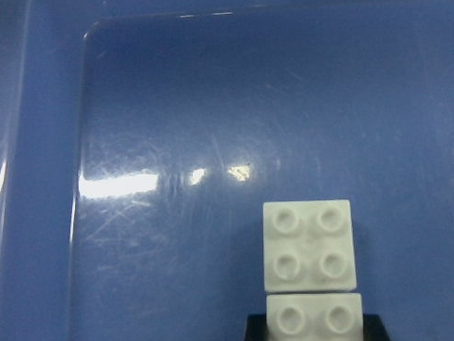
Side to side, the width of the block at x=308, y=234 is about 3 centimetres.
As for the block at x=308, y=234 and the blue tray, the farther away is the blue tray.
